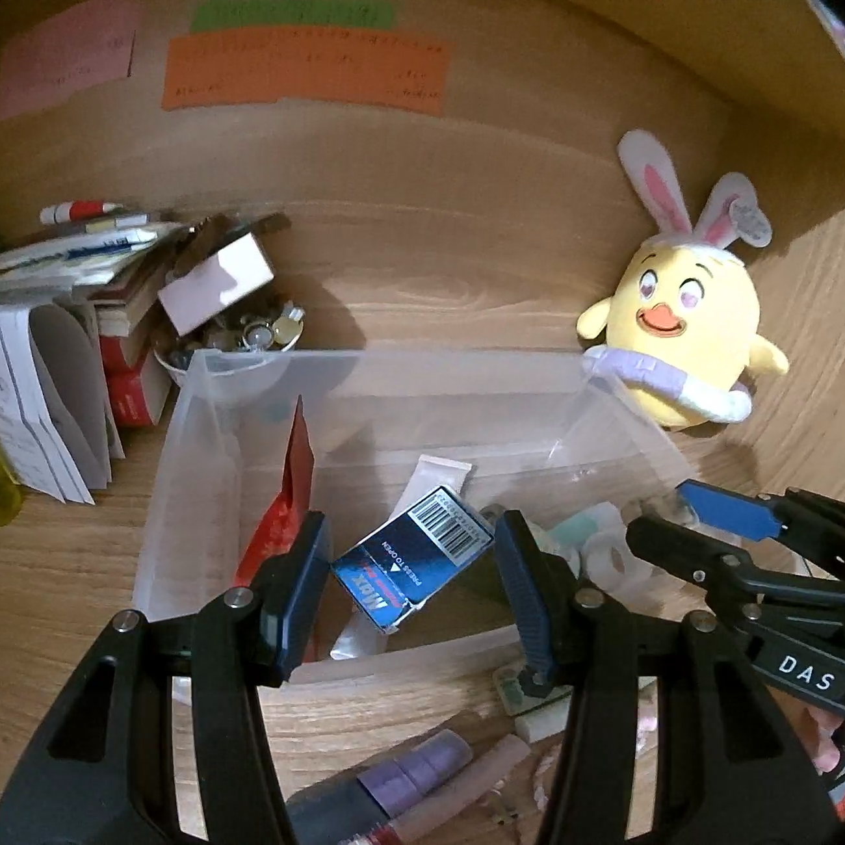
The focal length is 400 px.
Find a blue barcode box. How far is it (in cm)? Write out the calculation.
Position in the image: (420, 550)
Edges: (388, 521), (441, 587)
Span in pixels = sqrt((441 - 388)^2 + (587 - 521)^2) = 85 px
True span ≈ 2.6 cm
Depth = focal length * true span / span in pixels = 400 * 2.6 / 85 = 12.2 cm
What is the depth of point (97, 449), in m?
0.19
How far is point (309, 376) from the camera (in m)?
0.21
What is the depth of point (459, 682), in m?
0.16
